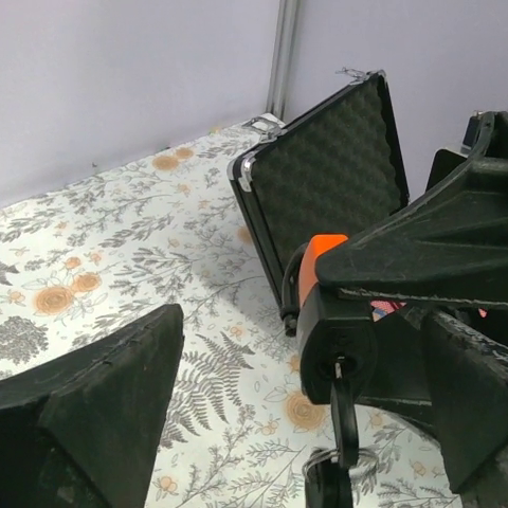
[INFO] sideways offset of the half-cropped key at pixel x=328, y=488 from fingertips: 0.01 m right
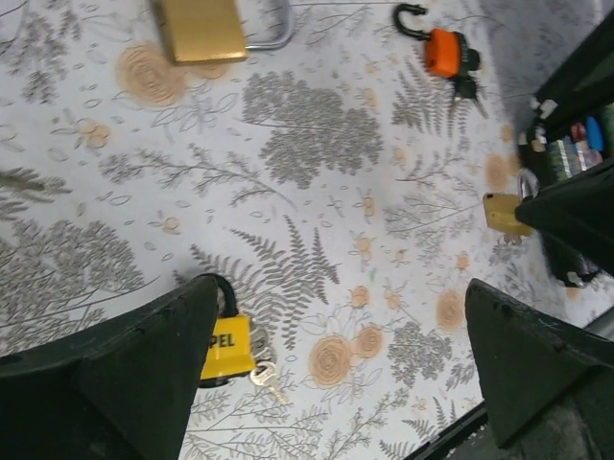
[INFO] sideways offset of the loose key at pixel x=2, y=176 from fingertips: 0.17 m left
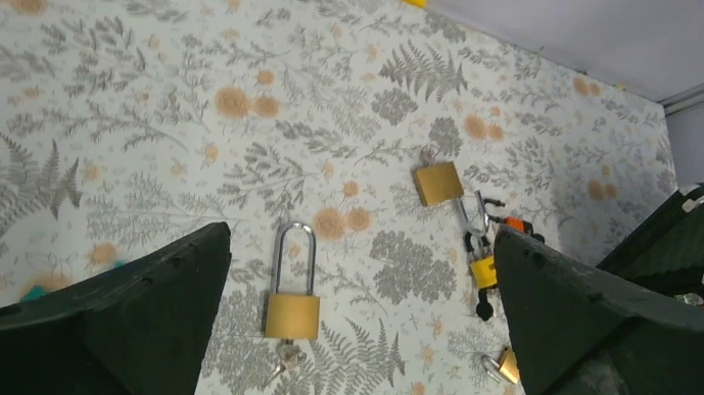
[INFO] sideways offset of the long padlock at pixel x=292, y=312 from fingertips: 0.07 m left
